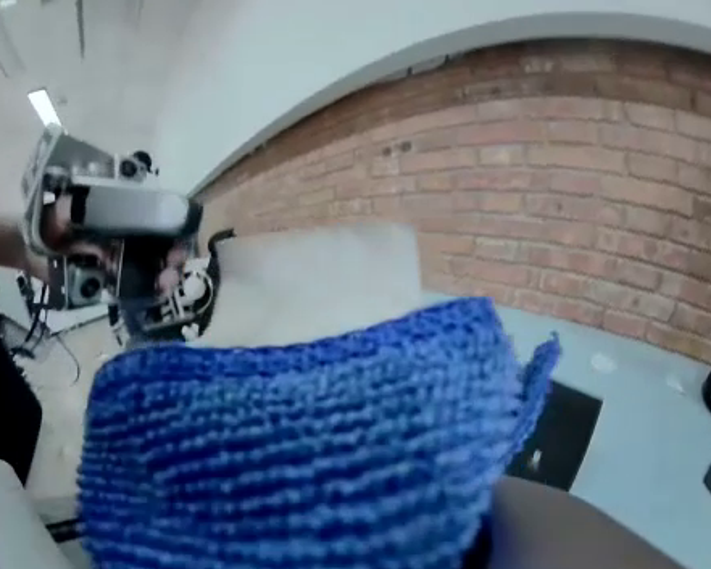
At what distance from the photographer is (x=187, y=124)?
5.491 feet

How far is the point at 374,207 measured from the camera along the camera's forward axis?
2.835ft

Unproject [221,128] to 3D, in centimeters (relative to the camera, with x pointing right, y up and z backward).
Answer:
(-78.1, 96.8, -125.4)

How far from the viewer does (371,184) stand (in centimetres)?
85.1

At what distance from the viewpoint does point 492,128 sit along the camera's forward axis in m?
0.545

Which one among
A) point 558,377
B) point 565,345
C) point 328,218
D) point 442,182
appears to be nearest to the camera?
point 558,377

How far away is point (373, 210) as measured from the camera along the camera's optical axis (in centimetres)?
87.2

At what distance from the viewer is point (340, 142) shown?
894 mm

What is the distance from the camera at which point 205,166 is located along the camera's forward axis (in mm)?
1502

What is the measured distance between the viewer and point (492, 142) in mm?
556

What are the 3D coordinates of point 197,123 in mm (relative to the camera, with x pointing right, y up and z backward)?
(-1164, 1269, -1514)

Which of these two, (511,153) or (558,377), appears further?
(511,153)

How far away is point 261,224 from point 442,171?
1127mm

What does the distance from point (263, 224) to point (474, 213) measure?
3.913 feet

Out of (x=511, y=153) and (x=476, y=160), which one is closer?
(x=511, y=153)

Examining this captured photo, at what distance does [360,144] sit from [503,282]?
0.662 m

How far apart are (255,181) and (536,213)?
4.663 ft

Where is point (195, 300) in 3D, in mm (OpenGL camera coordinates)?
(-1047, -82, -1420)

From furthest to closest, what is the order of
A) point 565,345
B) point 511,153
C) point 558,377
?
point 511,153 > point 565,345 > point 558,377

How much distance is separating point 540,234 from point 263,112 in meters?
1.141

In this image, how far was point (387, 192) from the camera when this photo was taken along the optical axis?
32.02 inches

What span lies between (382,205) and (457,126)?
340 millimetres
